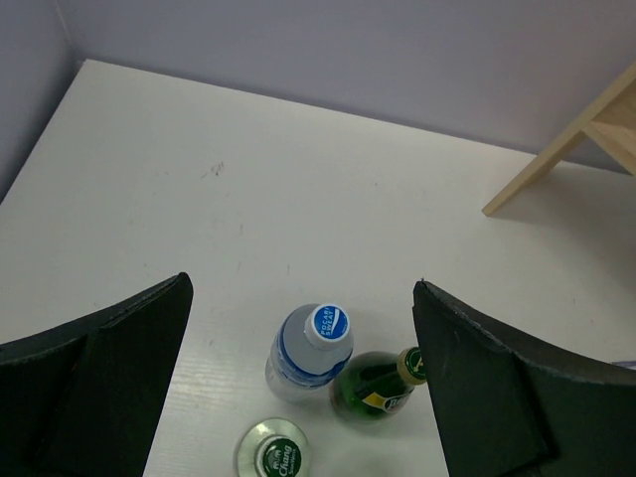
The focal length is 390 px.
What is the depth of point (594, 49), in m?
0.553
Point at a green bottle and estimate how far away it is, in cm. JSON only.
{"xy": [376, 383], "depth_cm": 34.6}
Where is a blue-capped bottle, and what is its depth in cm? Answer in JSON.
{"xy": [312, 348], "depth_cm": 29.4}
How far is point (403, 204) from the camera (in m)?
0.609
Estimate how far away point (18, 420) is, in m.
0.065
